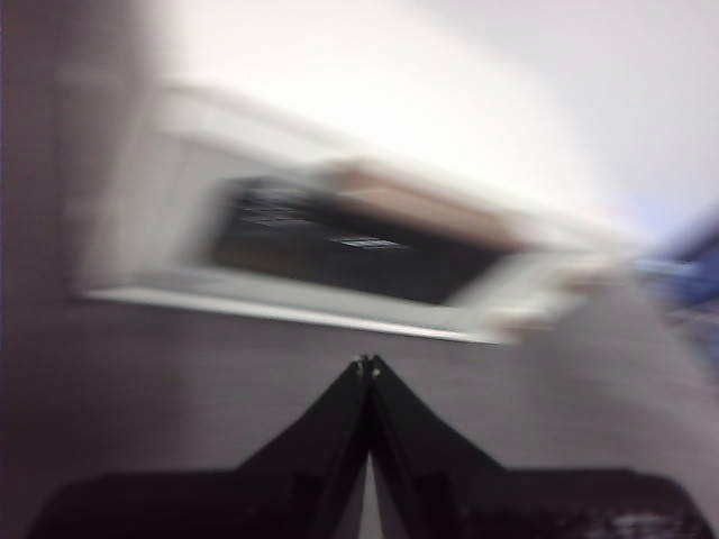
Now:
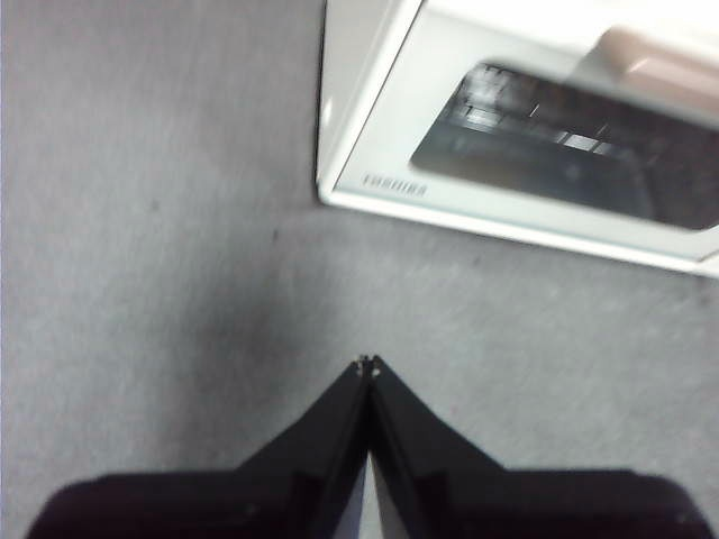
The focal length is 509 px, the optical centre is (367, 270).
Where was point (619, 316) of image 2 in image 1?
hidden
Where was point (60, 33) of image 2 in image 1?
out of view
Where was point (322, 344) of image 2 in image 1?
[85, 453]
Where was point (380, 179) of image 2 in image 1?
[148, 276]
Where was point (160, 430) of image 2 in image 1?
out of view
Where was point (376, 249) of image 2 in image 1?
[149, 344]
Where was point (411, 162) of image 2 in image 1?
[179, 260]
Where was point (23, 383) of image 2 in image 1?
out of view
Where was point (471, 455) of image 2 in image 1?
on the gripper
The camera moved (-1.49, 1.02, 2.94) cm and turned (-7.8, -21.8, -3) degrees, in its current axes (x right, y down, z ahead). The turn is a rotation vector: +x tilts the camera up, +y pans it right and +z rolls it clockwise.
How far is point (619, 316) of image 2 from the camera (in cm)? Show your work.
Same point in image 1: hidden, so can't triangulate
Depth ≈ 39.0 cm
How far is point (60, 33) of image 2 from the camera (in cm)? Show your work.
Same point in image 1: out of view, so can't triangulate
Depth ≈ 33.3 cm
